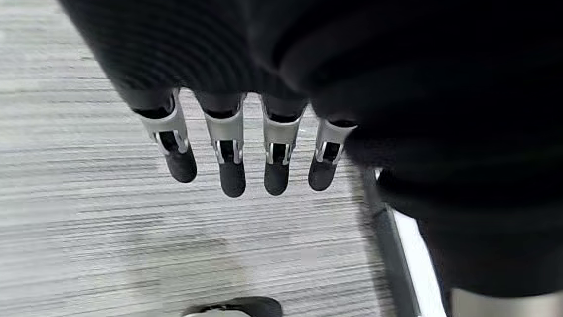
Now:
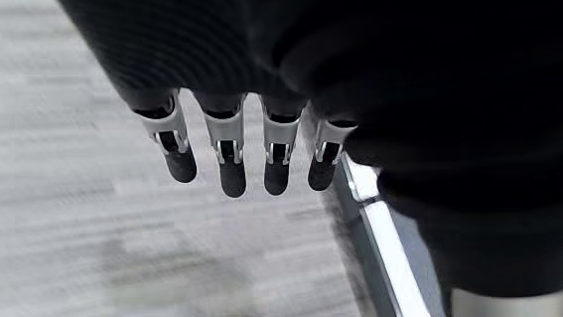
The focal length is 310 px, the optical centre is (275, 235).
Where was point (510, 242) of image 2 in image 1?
on the gripper
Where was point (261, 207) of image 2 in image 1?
[289, 194]
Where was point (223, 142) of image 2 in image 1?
on the gripper
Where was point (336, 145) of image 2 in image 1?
on the gripper
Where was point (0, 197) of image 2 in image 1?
[53, 175]
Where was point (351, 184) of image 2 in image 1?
hidden
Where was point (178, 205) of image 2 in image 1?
[211, 189]
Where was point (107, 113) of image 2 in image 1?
hidden
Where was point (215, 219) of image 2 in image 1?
[245, 204]
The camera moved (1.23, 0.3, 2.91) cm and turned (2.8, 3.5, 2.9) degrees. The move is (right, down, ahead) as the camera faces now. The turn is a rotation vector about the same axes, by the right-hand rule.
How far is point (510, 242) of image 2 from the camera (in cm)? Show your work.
Same point in image 1: it moves with the camera, so can't triangulate
Depth by eye ≈ 6.4 cm
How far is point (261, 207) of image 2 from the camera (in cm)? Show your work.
Same point in image 1: (289, 194)
Lens distortion: small
Without the rotation = (289, 194) rotated by (-2.8, -3.5, -2.9) degrees = (268, 209)
Parallax in x = 268 - 261 = 7 px, too small to triangulate
Depth by eye ≈ 59.1 cm
